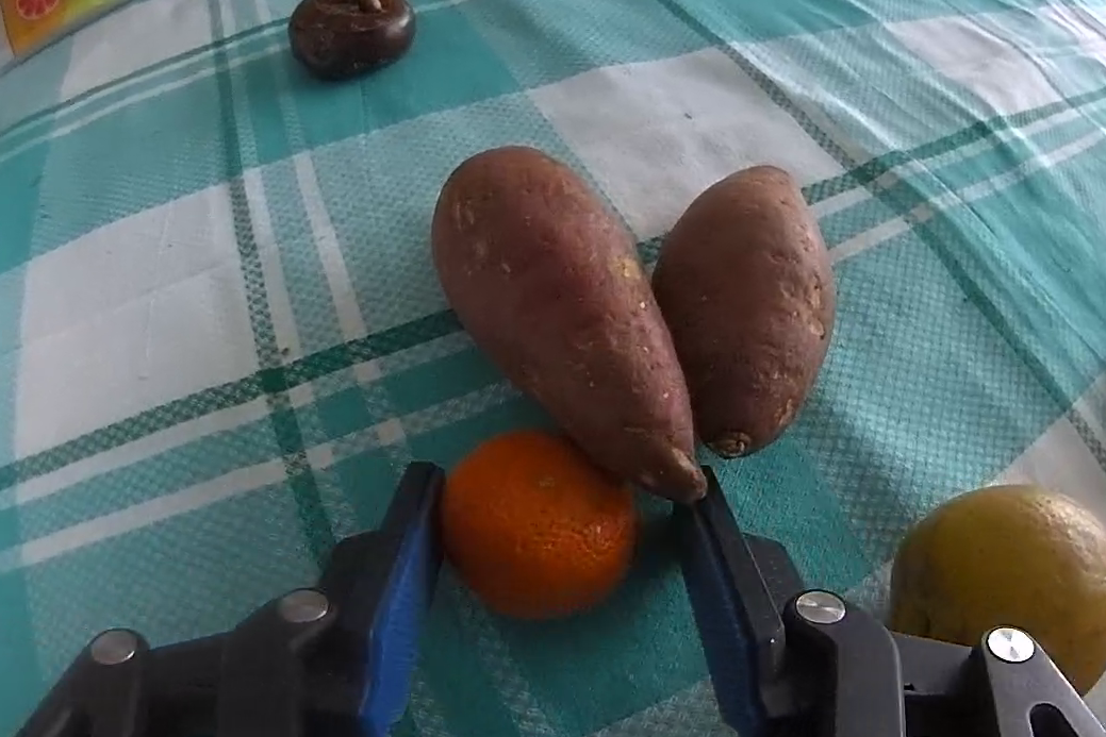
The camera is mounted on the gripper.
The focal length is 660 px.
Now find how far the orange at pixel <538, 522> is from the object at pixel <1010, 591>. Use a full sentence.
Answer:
Between the object at pixel <1010, 591> and the orange at pixel <538, 522>, the distance is 3.1 in.
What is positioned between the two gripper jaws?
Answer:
A small orange citrus fruit is between the gripper jaws.
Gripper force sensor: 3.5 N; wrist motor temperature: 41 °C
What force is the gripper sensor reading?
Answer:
3.5 N
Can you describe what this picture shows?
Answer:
A gripper with black and blue jaws reaches around an orange fruit beside two reddish-brown tubers, with a yellowish-green round fruit at the right and a shiny dark brown object farther back, all on a checked cloth.
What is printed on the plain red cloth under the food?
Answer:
The cloth isn't plain red; it has a teal, green and white checked pattern.
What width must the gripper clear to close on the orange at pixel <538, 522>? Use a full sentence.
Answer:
The width of the orange at pixel <538, 522> is 1.3 in.
